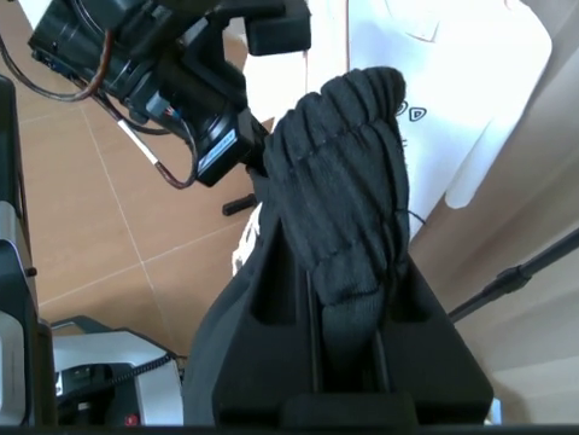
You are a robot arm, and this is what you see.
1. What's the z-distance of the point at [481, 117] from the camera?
0.68 m.
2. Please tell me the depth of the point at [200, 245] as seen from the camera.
1.44 m.
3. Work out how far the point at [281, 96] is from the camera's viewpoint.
0.74 m.
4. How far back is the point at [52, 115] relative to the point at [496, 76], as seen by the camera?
1.03 m.
